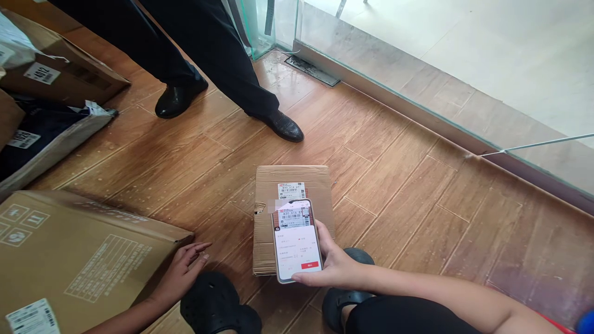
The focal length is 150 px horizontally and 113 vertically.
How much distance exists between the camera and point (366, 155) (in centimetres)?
57.8

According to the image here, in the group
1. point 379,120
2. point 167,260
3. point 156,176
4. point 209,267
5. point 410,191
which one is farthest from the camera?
point 379,120

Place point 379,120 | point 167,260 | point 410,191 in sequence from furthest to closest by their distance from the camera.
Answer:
point 379,120, point 410,191, point 167,260

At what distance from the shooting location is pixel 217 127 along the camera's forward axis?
0.559 m

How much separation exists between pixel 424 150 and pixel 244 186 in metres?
0.759

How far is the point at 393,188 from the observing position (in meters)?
0.556

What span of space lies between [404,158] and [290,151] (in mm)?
465

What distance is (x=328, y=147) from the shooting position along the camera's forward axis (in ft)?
1.876

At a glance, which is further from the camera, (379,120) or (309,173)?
(379,120)

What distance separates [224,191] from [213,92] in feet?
1.752

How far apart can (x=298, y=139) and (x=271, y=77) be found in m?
0.415

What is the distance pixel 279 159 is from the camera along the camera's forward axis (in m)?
0.544

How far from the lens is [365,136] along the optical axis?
600 millimetres

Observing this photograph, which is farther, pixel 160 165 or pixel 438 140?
pixel 438 140

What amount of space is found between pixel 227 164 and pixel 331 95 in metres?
0.577

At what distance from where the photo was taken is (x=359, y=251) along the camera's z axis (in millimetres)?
449

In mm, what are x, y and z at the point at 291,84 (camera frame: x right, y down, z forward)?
(-15, -474, 633)

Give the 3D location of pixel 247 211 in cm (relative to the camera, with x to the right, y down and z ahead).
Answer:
(-16.0, 20.3, 49.1)

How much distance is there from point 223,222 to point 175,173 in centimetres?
27.9

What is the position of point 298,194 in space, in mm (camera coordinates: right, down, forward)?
(11, 106, 414)

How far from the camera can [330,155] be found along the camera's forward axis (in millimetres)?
564

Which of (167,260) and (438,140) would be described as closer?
(167,260)

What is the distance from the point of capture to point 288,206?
0.261m
